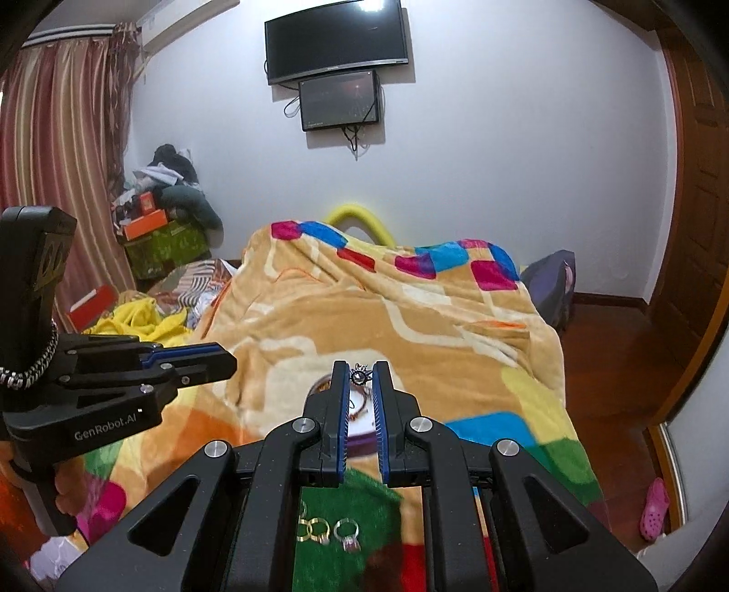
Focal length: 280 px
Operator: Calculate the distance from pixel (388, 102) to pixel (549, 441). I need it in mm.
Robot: 1444 mm
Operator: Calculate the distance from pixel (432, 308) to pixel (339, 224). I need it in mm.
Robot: 1049 mm
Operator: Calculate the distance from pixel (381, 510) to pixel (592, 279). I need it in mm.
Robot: 1857 mm
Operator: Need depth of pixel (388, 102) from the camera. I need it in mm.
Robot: 1124 mm
